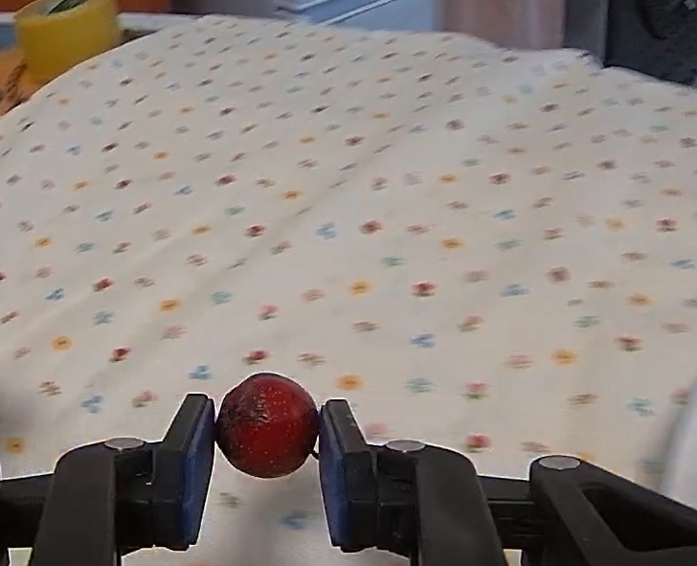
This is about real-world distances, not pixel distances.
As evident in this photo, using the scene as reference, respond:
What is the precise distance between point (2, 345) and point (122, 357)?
58 millimetres

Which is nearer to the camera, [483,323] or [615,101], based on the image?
[483,323]

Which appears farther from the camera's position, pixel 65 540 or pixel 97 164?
pixel 97 164

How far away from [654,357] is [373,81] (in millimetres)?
261

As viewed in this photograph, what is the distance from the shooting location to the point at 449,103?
0.383 m

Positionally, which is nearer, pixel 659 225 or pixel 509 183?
pixel 659 225

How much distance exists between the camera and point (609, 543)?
2.84 inches

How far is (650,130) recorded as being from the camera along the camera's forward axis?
0.373 metres

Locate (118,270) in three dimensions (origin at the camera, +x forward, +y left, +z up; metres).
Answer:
(0.308, 0.103, 0.005)

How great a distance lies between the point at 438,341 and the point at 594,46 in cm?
145.5

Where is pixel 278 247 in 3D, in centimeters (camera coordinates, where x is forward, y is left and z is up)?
(30.4, 3.0, 1.5)

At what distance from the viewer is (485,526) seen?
7.9 cm

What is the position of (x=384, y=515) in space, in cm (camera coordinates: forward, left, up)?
(9.8, -0.6, -3.3)

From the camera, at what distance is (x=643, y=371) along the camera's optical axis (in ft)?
0.802

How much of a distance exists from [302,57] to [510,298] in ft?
0.872

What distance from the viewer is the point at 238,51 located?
483 mm

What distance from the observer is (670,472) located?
6.75 inches

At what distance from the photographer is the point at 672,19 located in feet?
5.443

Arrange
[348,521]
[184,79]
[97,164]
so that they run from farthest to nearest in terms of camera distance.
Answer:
[184,79]
[97,164]
[348,521]

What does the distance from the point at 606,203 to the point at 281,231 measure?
153mm

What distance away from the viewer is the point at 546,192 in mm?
331

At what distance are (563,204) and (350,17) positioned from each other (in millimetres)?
808

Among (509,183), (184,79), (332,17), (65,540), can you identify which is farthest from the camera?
(332,17)
